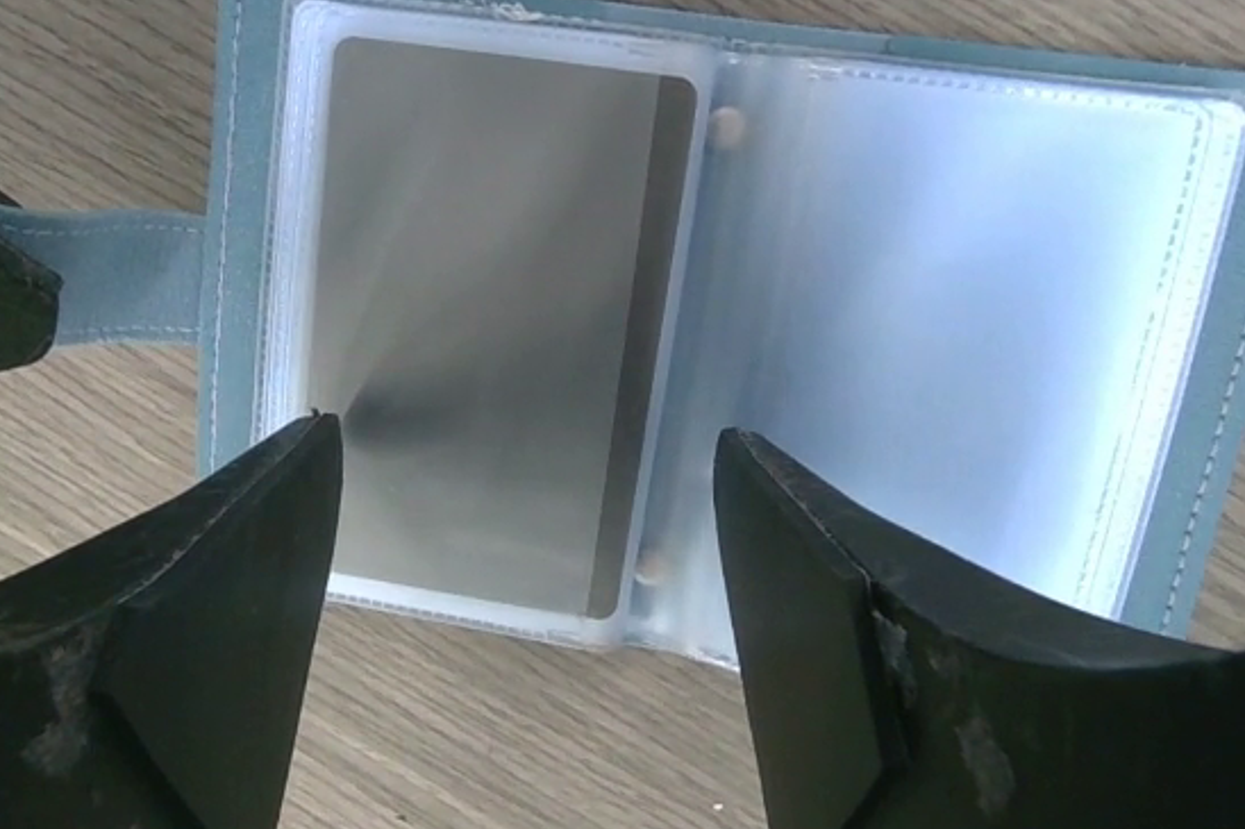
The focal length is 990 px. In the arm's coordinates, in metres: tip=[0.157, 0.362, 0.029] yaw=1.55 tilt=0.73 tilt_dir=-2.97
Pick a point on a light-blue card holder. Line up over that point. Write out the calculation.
Light-blue card holder: pixel (600, 232)
Spot straight below the gripper: (525, 439)
Gap right in the picture ≈ 0.011 m
Gap up in the picture ≈ 0.032 m
Picture right, in the arm's axes = (cos(yaw), sin(yaw)) = (cos(1.55), sin(1.55)) = (0.021, 1.000)
Picture up, in the arm's axes = (-sin(yaw), cos(yaw)) = (-1.000, 0.021)
Move = gap right · picture right + gap up · picture up = 0.011 · (0.021, 1.000) + 0.032 · (-1.000, 0.021) = (-0.032, 0.012) m
New position = tip + move = (0.157, 0.362) + (-0.032, 0.012) = (0.125, 0.374) m
Distance to move = √((-0.032)² + 0.012²) = 0.034 m
Lined up already (within 0.02 m)? 0.034 ≥ 0.02, so no
